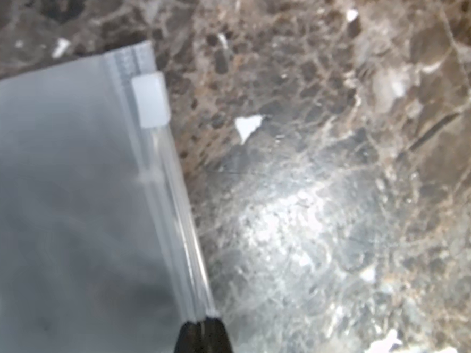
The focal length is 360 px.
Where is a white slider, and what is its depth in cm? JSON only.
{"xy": [149, 99], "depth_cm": 9.2}
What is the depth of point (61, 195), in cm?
9.2
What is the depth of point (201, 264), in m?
0.100
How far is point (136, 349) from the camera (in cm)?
10.0
